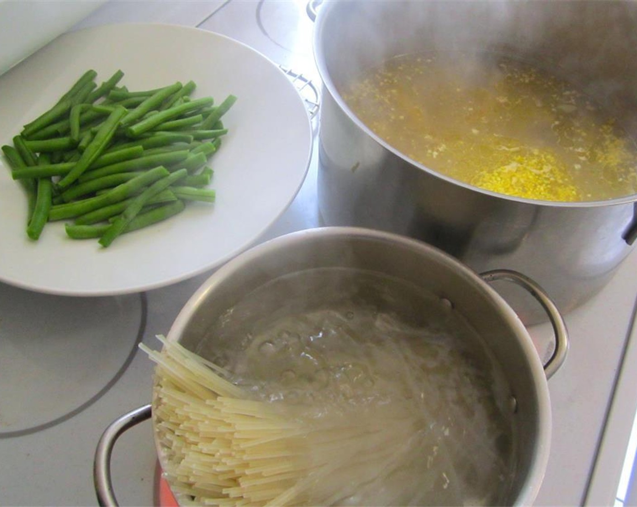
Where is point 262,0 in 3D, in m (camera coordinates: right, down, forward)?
(-0.10, -0.45, 0.96)

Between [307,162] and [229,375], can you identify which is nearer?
[229,375]

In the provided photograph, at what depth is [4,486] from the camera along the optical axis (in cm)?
52

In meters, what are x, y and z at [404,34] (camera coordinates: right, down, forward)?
(0.13, -0.34, 0.83)

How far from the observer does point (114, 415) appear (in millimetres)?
561

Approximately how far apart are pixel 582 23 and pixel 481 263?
1.58 feet

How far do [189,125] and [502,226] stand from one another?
418 millimetres

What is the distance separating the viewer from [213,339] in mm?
500

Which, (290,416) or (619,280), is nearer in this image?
(290,416)

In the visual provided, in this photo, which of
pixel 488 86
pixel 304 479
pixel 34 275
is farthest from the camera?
pixel 488 86

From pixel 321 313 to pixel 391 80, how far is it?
1.40 feet

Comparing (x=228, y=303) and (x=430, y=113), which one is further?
(x=430, y=113)

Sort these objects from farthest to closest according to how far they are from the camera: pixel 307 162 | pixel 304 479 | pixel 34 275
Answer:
1. pixel 307 162
2. pixel 34 275
3. pixel 304 479

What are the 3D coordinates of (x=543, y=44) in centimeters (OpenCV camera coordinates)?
(35, -33, 85)

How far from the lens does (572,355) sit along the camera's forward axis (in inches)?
24.8

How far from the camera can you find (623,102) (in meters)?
0.81

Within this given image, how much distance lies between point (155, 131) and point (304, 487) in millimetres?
466

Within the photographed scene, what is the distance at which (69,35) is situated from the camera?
757 mm

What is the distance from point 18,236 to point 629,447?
69cm

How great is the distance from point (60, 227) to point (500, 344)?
0.47 m

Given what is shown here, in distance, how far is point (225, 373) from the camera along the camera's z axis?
0.49 metres

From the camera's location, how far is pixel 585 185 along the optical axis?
2.25 feet

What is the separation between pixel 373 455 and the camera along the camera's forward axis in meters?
0.47
